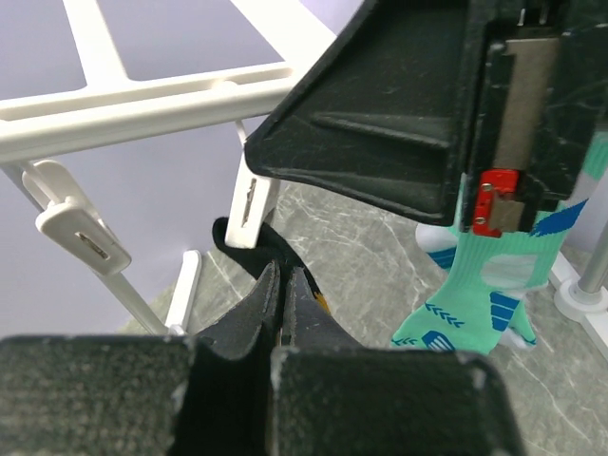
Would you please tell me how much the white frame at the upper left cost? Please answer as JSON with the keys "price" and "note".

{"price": null, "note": "The photo doesn't show what the white frame cost, so I can't tell."}

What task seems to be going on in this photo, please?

It looks like socks are being hung on, or taken off, a white rack with clips.

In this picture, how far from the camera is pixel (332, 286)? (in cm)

61.4 cm

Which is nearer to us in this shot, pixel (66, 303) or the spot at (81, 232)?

the spot at (81, 232)

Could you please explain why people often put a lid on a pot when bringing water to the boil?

A lid keeps heat and steam in, so the water boils sooner and uses less energy.

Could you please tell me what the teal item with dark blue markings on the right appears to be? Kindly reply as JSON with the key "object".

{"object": "sock"}

